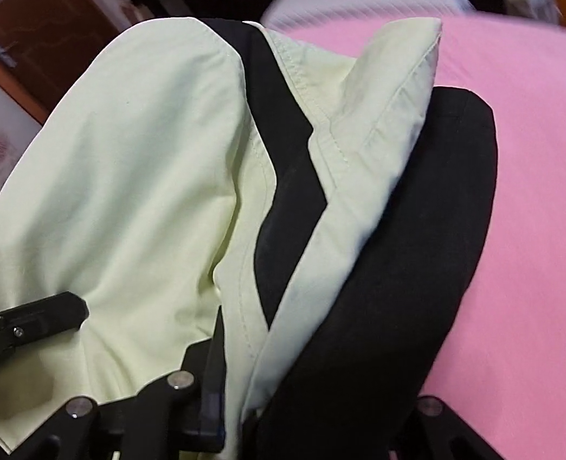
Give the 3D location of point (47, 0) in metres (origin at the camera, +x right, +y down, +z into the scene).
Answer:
(-1.397, -1.418, 1.266)

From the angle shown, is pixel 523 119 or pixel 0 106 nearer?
pixel 523 119

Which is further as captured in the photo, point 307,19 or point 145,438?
point 307,19

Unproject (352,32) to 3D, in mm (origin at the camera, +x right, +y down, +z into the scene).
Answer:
(136, -362, 526)

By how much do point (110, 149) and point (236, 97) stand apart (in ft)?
0.285

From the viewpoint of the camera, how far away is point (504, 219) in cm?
29.4

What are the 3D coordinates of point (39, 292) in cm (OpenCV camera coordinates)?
(-15.9, 4.2, 17.3)

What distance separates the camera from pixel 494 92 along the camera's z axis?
0.355 meters

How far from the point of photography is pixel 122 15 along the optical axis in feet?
5.683

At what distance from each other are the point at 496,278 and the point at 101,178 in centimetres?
34.7

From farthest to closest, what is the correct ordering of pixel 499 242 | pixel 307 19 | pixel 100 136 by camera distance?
1. pixel 307 19
2. pixel 499 242
3. pixel 100 136

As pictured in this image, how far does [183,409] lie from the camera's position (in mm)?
70

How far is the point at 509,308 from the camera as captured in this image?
0.844 feet

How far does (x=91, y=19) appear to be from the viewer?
1598 mm

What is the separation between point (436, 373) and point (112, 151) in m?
0.319

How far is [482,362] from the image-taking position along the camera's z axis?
0.248 meters

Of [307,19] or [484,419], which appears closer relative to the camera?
[484,419]

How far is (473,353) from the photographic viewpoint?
0.839 feet

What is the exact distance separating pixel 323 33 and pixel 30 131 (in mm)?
1168

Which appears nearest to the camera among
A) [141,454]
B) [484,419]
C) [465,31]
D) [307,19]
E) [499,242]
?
[141,454]

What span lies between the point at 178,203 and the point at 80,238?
0.073 metres

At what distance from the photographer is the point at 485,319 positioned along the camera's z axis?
0.265 m

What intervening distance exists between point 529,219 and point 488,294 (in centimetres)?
9.4
